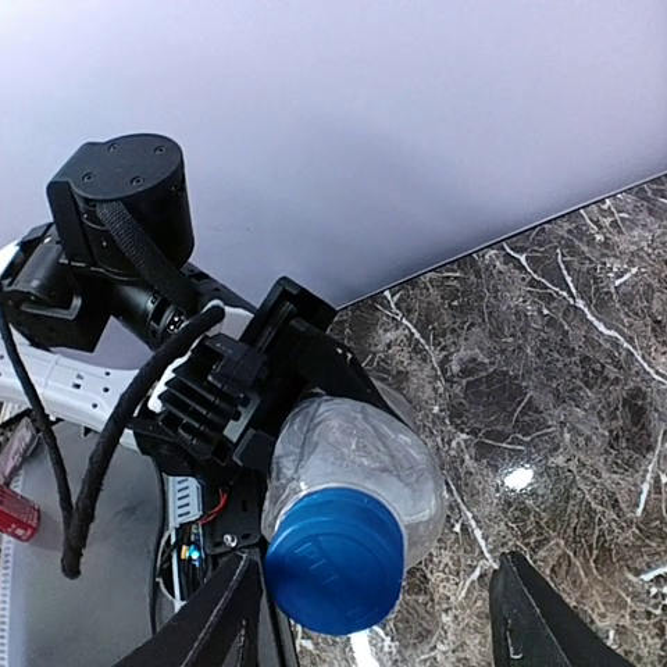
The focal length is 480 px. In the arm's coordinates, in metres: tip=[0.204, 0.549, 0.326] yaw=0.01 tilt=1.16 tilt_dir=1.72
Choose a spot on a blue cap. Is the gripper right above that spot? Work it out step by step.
Blue cap: pixel (335, 556)
Going straight down, the gripper lands at: (377, 575)
Offset right in the picture ≈ -0.004 m
Offset up in the picture ≈ 0.002 m
Picture right, in the arm's axes = (cos(yaw), sin(yaw)) = (cos(0.01), sin(0.01)) = (1.000, 0.010)
Picture up, in the arm's axes = (-sin(yaw), cos(yaw)) = (-0.010, 1.000)
Move = offset right × picture right + offset up × picture up = -0.004 × (1.000, 0.010) + 0.002 × (-0.010, 1.000) = (-0.004, 0.002) m
Target = tip + move = (0.204, 0.549) + (-0.004, 0.002) = (0.200, 0.551) m
Length of the move = √((-0.004)² + 0.002²) = 0.004 m
Lined up (within 0.02 m)? 0.004 < 0.02, so yes
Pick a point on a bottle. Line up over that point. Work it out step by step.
Bottle: pixel (353, 510)
Going straight down, the gripper lands at: (377, 575)
Offset right in the picture ≈ -0.001 m
Offset up in the picture ≈ 0.012 m
Picture right, in the arm's axes = (cos(yaw), sin(yaw)) = (cos(0.01), sin(0.01)) = (1.000, 0.010)
Picture up, in the arm's axes = (-sin(yaw), cos(yaw)) = (-0.010, 1.000)
Move = offset right × picture right + offset up × picture up = -0.001 × (1.000, 0.010) + 0.012 × (-0.010, 1.000) = (-0.001, 0.012) m
Target = tip + move = (0.204, 0.549) + (-0.001, 0.012) = (0.203, 0.561) m
Length of the move = √((-0.001)² + 0.012²) = 0.012 m
Lined up before moving (within 0.02 m)? 0.012 < 0.02, so yes
